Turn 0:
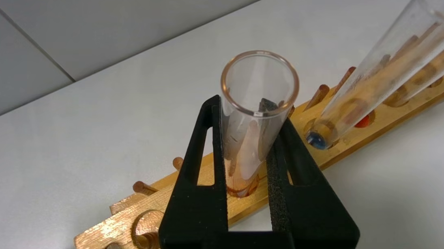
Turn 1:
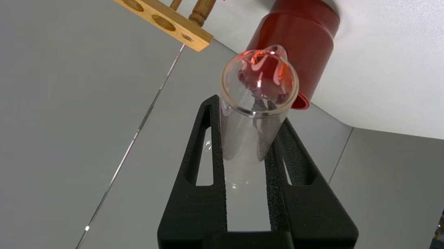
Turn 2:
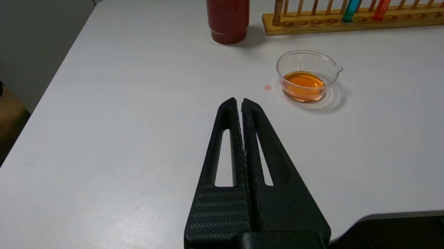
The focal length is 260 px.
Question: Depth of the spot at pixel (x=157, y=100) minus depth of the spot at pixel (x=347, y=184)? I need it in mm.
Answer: ~105 millimetres

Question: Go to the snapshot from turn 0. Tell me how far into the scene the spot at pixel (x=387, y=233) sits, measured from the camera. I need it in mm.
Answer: ~223 millimetres

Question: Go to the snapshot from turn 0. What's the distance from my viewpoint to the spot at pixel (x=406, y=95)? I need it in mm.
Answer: ~173 millimetres

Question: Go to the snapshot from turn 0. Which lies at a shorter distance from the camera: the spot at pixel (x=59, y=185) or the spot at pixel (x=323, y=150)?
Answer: The spot at pixel (x=323, y=150)

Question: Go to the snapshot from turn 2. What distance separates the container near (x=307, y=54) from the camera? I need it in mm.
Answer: ~416 millimetres

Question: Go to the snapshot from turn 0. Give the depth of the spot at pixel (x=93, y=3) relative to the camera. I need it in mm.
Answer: ~234 millimetres

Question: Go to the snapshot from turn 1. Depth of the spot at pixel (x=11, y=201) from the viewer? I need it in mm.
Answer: ~389 millimetres

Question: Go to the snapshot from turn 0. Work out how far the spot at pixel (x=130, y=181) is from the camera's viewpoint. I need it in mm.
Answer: ~253 millimetres

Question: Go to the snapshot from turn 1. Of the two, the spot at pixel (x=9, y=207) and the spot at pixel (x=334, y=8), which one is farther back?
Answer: The spot at pixel (x=9, y=207)

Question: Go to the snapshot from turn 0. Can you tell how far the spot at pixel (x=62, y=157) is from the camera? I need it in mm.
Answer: ~268 millimetres

